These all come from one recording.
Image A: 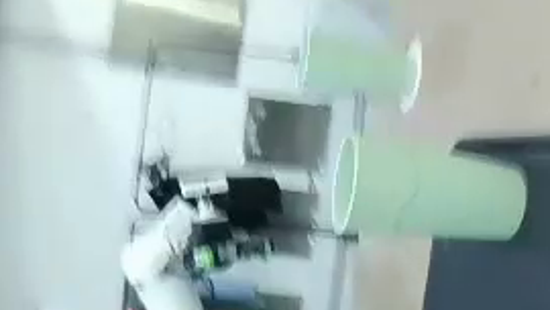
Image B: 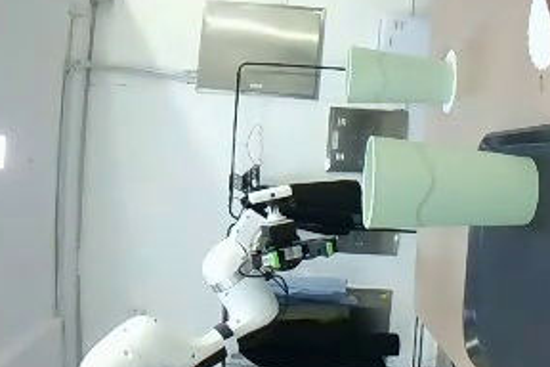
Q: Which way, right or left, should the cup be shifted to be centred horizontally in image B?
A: left
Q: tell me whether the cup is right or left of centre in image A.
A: right
